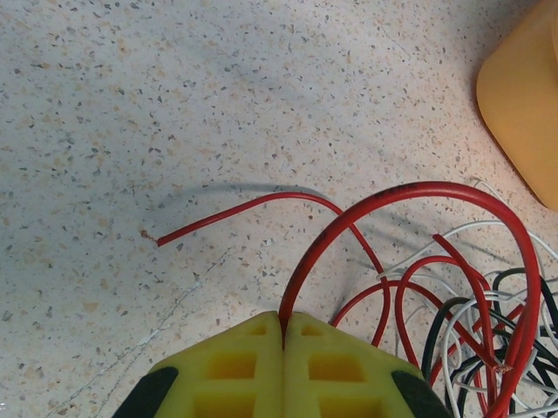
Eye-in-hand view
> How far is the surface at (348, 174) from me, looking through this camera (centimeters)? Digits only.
19.8
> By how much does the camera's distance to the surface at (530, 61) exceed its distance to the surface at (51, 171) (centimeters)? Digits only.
6.3
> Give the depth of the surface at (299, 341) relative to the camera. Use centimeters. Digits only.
7.3
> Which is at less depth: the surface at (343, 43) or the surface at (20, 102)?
surface at (20, 102)
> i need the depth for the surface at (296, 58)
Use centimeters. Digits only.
19.8
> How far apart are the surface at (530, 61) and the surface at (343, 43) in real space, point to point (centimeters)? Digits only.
11.4
